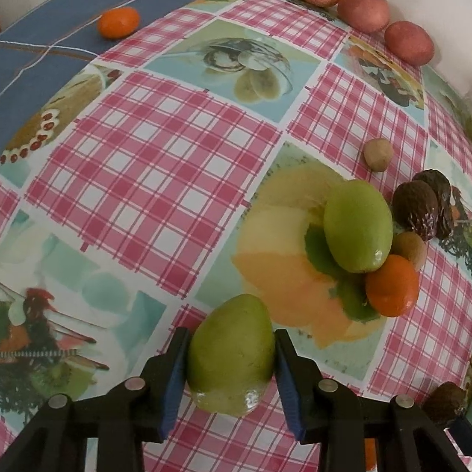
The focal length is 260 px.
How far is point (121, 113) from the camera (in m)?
0.143
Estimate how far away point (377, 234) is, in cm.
11.6
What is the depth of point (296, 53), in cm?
17.8
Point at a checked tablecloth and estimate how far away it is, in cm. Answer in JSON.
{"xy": [155, 170], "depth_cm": 13.9}
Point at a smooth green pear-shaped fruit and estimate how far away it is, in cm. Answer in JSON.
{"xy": [230, 354], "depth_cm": 9.4}
